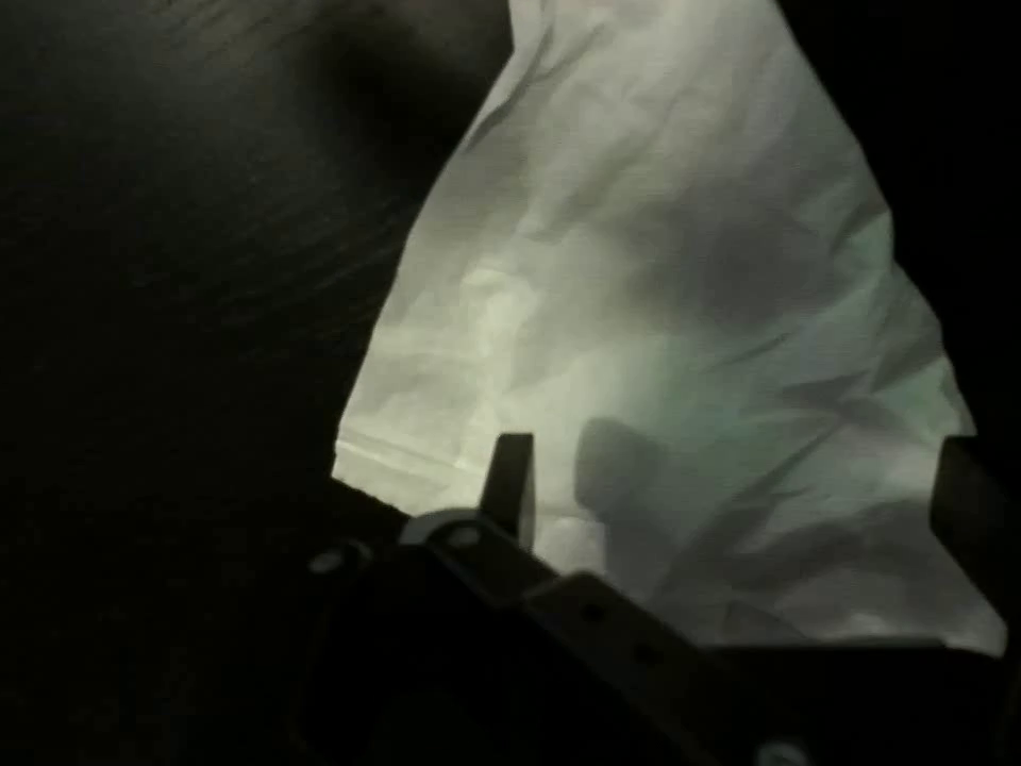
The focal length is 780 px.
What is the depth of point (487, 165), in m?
0.17
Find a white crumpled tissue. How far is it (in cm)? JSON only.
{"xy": [664, 307], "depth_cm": 17.3}
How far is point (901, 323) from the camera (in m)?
0.17
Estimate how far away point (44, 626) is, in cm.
24.2
